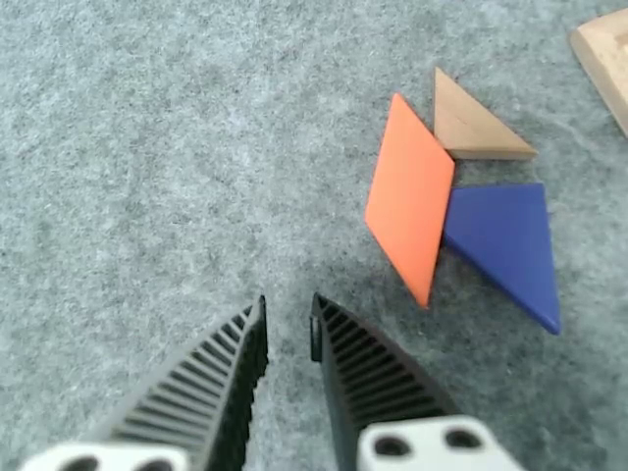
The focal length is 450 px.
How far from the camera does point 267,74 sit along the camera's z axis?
0.584 feet

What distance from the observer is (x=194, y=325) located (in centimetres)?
16.1

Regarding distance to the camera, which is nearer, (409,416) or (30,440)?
(409,416)

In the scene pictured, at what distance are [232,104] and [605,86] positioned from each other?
0.428 feet

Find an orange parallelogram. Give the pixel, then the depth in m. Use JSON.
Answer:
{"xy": [409, 196], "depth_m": 0.149}

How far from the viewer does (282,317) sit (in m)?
0.156

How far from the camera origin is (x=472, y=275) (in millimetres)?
146

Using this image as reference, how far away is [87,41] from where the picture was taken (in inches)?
8.21

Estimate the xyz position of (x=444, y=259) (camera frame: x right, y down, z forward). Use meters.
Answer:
(0.047, 0.009, 0.148)

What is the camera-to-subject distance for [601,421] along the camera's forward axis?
0.131 meters

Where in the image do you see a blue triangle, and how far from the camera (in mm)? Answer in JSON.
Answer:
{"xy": [506, 246], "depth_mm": 139}

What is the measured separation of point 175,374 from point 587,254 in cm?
12.7

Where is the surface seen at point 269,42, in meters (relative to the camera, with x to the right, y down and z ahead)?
(-0.014, -0.077, 0.182)

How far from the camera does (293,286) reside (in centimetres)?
15.8

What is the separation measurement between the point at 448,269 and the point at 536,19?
3.69 inches

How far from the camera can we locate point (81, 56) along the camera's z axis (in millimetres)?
207

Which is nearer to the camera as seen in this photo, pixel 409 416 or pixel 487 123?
pixel 409 416

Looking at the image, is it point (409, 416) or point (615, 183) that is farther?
point (615, 183)

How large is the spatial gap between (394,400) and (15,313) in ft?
0.510

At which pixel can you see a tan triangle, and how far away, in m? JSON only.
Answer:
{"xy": [477, 128], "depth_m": 0.148}
